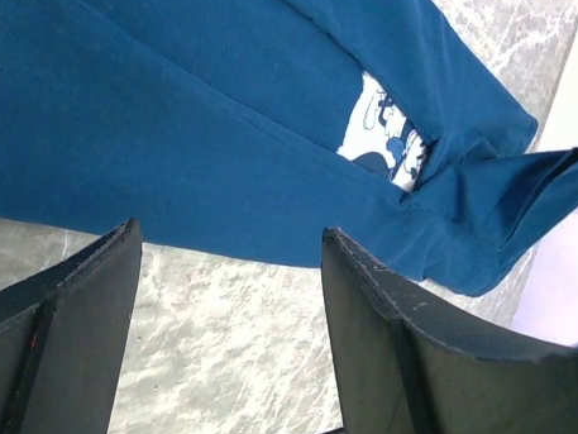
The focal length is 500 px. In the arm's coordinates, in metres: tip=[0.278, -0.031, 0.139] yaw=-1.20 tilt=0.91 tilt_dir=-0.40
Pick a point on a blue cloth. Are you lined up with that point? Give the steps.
Blue cloth: at (159, 41)
Where the gripper would land if lowered vertically: (66, 159)
Gap right in the image ≈ 0.055 m
Gap up in the image ≈ 0.055 m
Image right, in the arm's axes = (cos(yaw), sin(yaw)) = (cos(-1.20), sin(-1.20)) = (0.362, -0.932)
Image up, in the arm's axes = (-sin(yaw), cos(yaw)) = (0.932, 0.362)
Move = gap right · image right + gap up · image up = 0.055 · (0.362, -0.932) + 0.055 · (0.932, 0.362) = (0.071, -0.031) m
New position = tip + move = (0.278, -0.031) + (0.071, -0.031) = (0.349, -0.062) m
Distance to move = √(0.071² + (-0.031)²) = 0.077 m
Lined up (within 0.02 m)? 0.077 ≥ 0.02, so no
